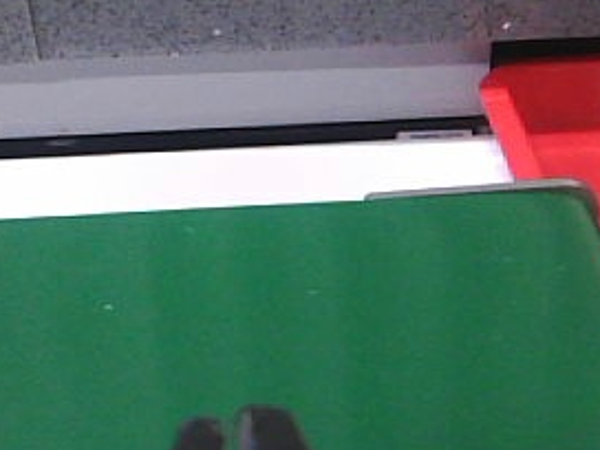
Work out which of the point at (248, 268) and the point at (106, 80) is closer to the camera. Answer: the point at (248, 268)
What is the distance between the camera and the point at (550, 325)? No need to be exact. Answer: around 32 centimetres
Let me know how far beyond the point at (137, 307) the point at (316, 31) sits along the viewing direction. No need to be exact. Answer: around 19 centimetres
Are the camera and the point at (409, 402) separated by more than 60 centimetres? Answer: no
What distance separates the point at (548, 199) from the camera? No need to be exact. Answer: around 38 centimetres
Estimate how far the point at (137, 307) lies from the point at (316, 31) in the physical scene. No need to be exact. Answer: around 24 centimetres
